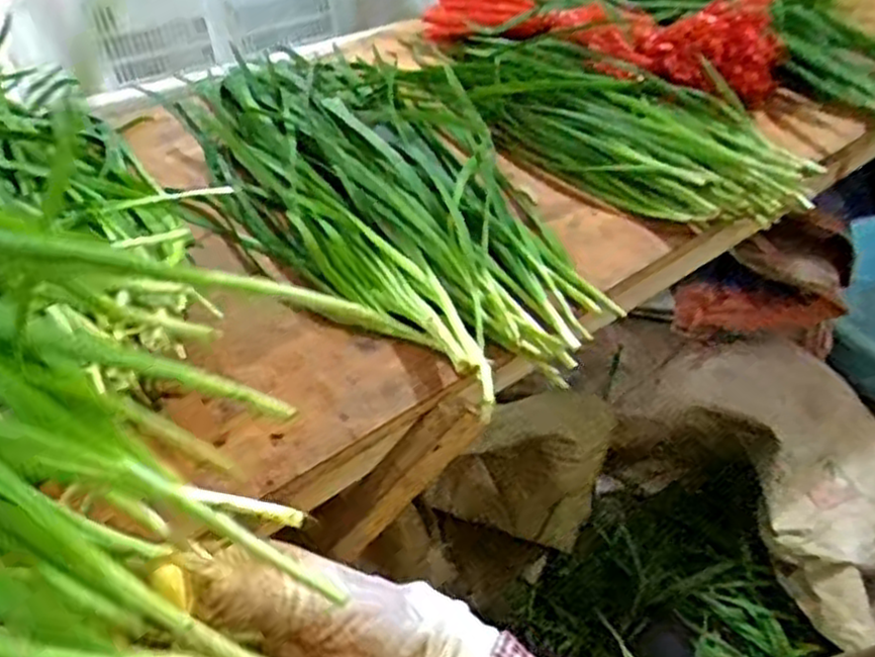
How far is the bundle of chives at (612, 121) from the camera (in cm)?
67.0
